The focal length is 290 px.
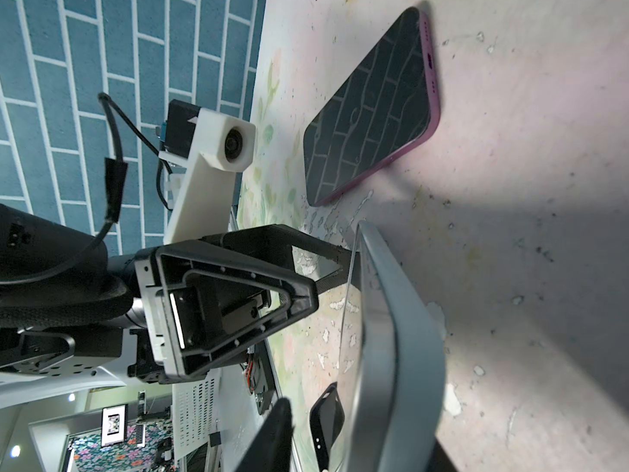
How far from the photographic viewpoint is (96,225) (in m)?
0.603

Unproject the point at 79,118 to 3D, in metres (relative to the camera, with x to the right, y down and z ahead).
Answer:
(-0.370, -0.174, 0.503)

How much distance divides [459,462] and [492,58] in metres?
0.173

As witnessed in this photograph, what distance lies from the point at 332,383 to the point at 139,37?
1.759ft

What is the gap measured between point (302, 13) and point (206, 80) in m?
0.275

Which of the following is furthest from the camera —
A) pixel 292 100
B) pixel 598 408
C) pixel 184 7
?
pixel 184 7

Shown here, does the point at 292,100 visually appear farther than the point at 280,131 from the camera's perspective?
No

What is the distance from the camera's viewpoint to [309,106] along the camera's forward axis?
0.972 ft

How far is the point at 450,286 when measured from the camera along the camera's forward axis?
0.453 feet

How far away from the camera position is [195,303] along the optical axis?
0.558ft

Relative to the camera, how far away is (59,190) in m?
0.549

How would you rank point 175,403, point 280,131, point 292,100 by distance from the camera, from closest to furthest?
point 292,100 < point 280,131 < point 175,403

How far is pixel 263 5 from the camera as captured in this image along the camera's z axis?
0.497 meters

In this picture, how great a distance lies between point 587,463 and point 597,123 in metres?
0.105

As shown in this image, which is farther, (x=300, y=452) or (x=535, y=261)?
(x=300, y=452)

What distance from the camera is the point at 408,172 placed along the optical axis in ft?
0.548

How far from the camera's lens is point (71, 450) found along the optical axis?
275.6cm

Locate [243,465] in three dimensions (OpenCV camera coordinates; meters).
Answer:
(-0.016, 0.050, 0.068)

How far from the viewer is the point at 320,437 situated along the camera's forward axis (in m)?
0.251

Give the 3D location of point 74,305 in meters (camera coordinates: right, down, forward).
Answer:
(-0.142, 0.039, 0.186)

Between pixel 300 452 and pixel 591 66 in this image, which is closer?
pixel 591 66

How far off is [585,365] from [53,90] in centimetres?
65.9

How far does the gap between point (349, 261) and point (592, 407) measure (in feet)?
0.423
